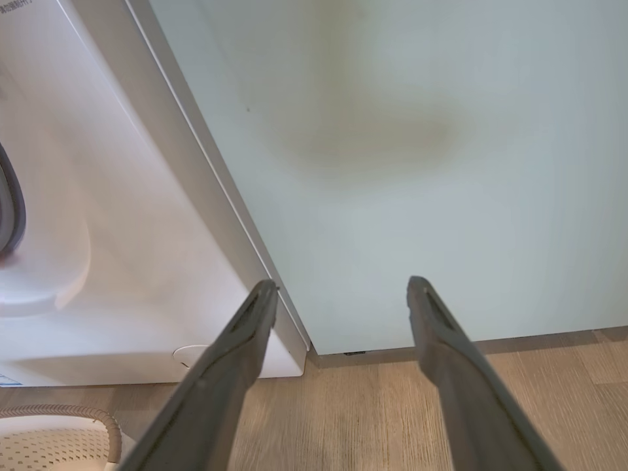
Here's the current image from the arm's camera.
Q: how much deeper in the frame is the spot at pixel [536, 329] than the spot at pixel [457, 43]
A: 8.0 inches
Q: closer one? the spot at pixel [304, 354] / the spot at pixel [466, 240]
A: the spot at pixel [466, 240]
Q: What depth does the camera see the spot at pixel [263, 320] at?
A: 3.5 inches
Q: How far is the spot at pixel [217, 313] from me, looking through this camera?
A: 14.5 inches
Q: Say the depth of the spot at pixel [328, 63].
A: 7.3 inches
